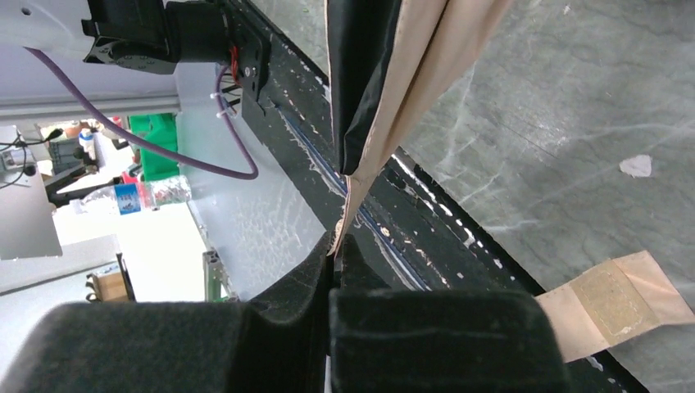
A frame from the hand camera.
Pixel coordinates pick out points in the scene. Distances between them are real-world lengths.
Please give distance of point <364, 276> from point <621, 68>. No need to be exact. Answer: 128 millimetres.
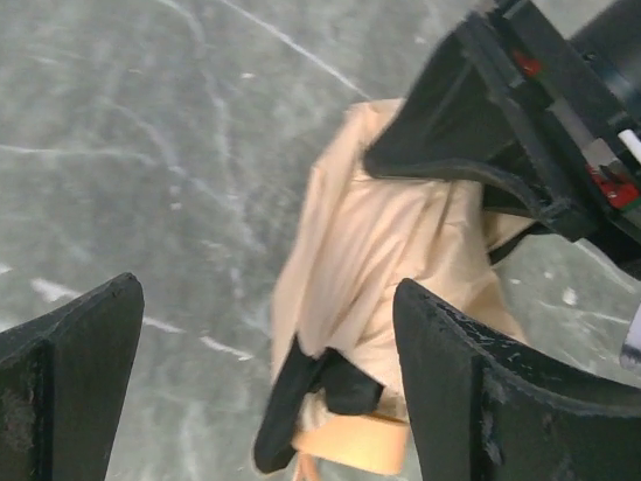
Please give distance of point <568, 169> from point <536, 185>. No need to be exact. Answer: 10 millimetres.
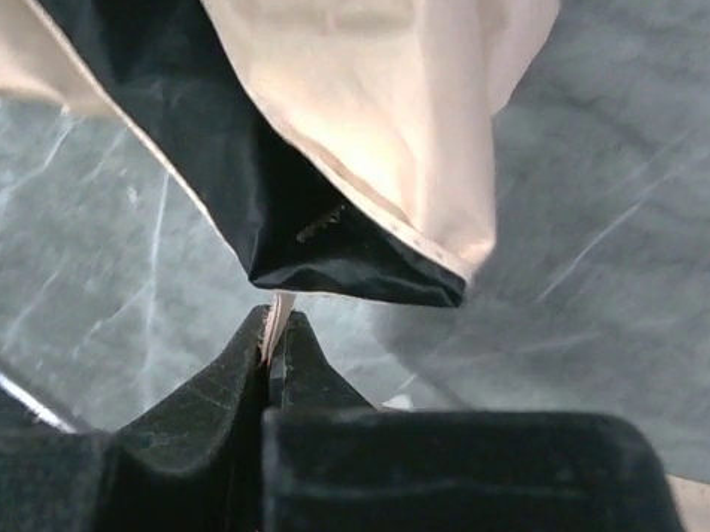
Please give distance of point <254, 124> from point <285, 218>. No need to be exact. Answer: 17 millimetres.
